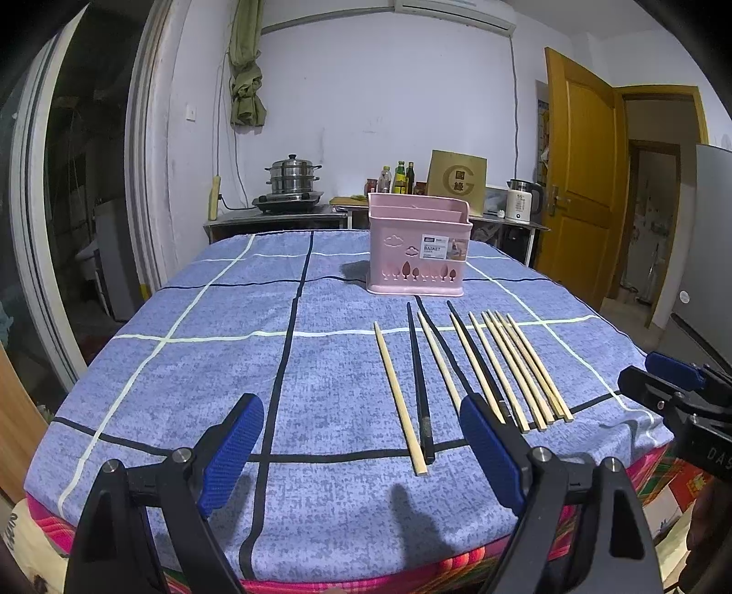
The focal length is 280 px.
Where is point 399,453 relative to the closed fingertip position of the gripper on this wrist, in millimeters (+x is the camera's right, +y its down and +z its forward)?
(25, 56, 43)

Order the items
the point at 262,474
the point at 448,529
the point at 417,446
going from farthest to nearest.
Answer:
the point at 417,446 > the point at 262,474 > the point at 448,529

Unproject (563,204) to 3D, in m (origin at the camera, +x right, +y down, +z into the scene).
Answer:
(1.208, -0.693, 1.264)

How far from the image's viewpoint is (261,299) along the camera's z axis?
1.223 feet

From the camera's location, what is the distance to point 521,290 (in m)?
0.433

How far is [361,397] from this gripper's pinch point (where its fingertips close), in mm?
96

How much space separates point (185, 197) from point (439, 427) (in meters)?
1.360

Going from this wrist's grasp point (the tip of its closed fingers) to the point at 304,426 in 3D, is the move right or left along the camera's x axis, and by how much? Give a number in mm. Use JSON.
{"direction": "left", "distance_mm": 42}

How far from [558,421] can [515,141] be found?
2000 millimetres

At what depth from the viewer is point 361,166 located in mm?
1565

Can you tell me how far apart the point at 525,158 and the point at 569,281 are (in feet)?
2.962

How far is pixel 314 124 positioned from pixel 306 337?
5.574ft

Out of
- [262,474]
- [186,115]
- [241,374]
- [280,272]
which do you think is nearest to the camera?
[262,474]

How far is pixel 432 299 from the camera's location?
0.386 metres

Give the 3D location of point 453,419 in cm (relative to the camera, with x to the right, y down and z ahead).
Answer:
(7.0, 7.7, 20.0)

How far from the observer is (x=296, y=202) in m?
1.248

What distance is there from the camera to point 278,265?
502 millimetres

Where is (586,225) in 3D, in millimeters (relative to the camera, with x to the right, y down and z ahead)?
(1461, -618, 1322)

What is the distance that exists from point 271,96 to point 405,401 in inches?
77.00

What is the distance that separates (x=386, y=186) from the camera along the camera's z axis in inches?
62.98

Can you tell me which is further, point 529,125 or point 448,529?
point 529,125

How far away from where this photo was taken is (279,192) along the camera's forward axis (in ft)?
4.401

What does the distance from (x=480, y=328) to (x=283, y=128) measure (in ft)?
5.821

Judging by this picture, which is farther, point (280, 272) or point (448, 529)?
point (280, 272)

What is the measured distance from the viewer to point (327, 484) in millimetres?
150

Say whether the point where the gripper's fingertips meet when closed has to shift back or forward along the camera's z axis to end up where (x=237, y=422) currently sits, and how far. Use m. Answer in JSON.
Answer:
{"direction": "back", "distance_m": 0.046}

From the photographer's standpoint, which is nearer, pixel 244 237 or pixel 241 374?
pixel 241 374
